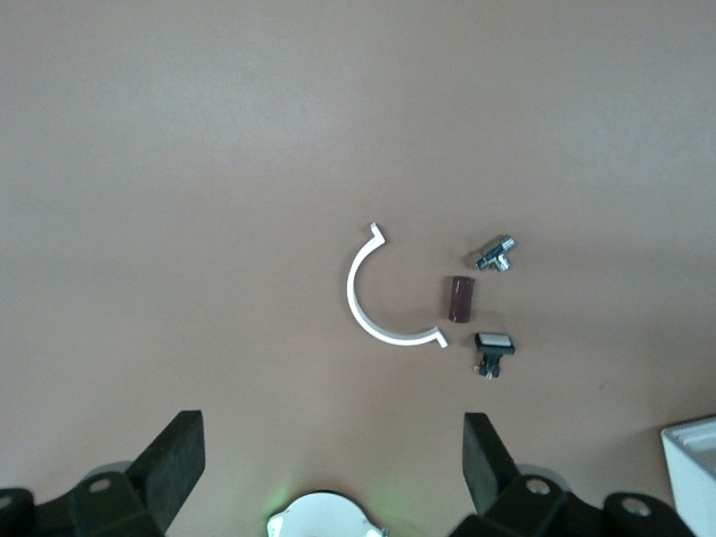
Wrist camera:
Query: Tell me how far into the scene the spot at <338, 291> sits, measured from the camera.
Result: From the lens, the spot at <338, 291> is about 636 mm away.
Query: The spot at <474, 186> is how far from the camera?
Result: The camera sees the spot at <474, 186> at a depth of 590 mm.
Query: How far does the camera sit from the spot at <280, 281>?
Result: Looking through the camera, the spot at <280, 281> is about 639 mm away.
Query: Find the depth of the spot at <438, 173>.
Result: The camera sees the spot at <438, 173> at a depth of 590 mm.
